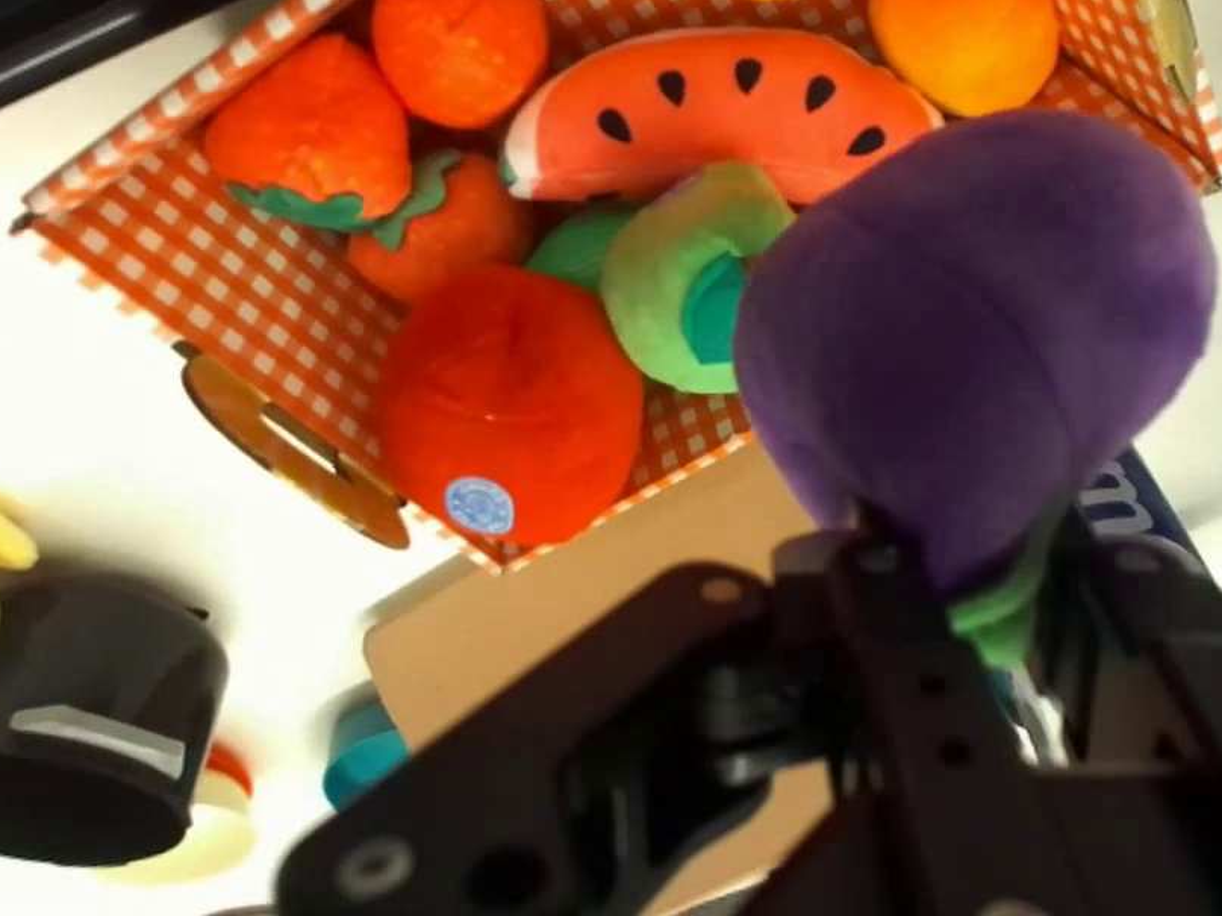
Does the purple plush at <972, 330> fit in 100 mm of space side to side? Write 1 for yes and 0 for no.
1

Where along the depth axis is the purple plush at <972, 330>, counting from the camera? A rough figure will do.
The depth is 13 cm.

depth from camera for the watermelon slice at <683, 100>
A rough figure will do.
Roughly 32 cm from the viewpoint.

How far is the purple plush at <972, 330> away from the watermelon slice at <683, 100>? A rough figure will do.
roughly 21 cm

